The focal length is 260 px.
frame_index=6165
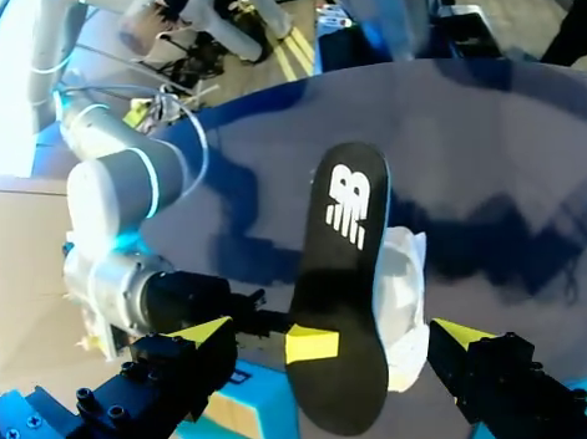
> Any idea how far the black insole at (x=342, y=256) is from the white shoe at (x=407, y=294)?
It comes to 9.5 inches.
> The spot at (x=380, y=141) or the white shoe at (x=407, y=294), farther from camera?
the spot at (x=380, y=141)
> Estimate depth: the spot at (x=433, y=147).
15.3 inches or so.
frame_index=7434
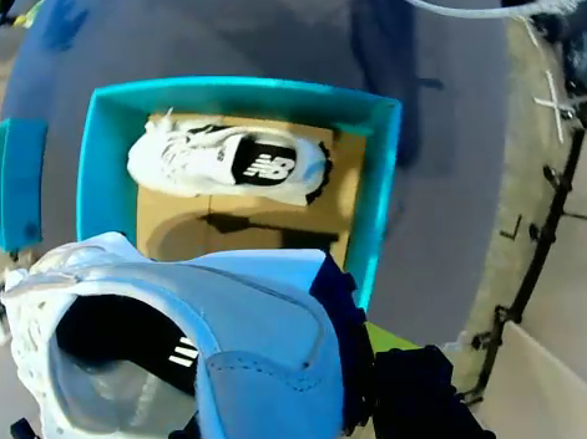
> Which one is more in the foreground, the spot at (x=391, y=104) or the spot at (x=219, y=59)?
That would be the spot at (x=391, y=104).
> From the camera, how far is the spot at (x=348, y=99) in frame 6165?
The camera is 18.4 inches from the spot at (x=348, y=99) in frame 6165.
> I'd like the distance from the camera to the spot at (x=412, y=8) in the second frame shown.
The spot at (x=412, y=8) in the second frame shown sits about 12.0 inches away.
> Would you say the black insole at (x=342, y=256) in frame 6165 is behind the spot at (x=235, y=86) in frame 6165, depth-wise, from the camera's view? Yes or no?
No
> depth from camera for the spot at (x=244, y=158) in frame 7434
Around 12.6 inches.
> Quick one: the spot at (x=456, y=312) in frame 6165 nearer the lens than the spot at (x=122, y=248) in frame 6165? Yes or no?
No
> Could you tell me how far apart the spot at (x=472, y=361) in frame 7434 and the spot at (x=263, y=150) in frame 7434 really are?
They're about 66.1 inches apart.
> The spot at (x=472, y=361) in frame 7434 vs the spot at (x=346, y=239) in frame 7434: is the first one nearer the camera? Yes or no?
No
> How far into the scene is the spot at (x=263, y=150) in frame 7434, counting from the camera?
I'd say 12.6 inches.
